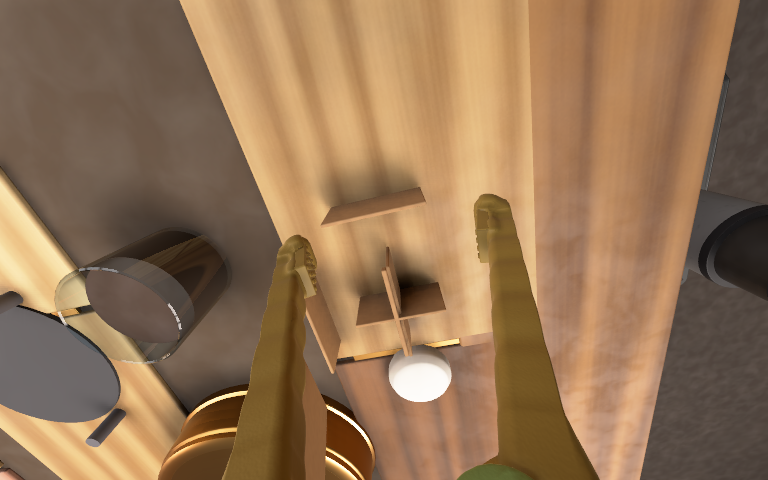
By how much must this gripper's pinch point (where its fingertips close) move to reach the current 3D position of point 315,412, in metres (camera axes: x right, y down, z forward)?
(-0.054, 0.129, 0.034)

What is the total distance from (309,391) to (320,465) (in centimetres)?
4.5

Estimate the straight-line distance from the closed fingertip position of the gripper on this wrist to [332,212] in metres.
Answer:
0.08

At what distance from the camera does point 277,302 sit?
4.60 inches

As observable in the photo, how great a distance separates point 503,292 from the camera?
90 millimetres

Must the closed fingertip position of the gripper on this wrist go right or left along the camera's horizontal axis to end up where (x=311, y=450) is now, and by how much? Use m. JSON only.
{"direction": "left", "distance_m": 0.050}

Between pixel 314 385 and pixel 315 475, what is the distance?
0.06 meters

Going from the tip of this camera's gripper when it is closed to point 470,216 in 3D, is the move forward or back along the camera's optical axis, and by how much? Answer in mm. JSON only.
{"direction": "forward", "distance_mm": 80}

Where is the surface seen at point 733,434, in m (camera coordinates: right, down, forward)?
(1.837, 1.022, 1.509)

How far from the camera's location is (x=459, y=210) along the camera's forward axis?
0.826 feet

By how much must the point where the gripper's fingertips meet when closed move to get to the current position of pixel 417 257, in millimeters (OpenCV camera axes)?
(27, 21, 98)

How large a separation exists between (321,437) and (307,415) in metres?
0.03

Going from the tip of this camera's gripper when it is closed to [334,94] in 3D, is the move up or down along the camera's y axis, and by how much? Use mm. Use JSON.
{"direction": "up", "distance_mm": 106}

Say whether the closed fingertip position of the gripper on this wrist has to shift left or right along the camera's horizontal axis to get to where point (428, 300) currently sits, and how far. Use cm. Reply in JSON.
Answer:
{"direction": "right", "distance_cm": 3.6}

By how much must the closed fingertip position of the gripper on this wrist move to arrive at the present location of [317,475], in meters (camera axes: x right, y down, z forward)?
(-0.046, 0.151, 0.006)

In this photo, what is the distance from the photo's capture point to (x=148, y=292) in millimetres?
229

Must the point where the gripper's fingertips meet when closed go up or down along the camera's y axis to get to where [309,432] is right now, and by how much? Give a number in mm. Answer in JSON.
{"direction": "down", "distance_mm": 129}

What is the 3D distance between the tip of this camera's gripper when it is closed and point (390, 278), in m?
0.07

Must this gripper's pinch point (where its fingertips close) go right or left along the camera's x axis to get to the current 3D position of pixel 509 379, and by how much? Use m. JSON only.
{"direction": "right", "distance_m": 0.023}

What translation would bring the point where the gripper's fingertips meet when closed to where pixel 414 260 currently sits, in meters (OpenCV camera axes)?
(0.024, 0.023, 0.099)
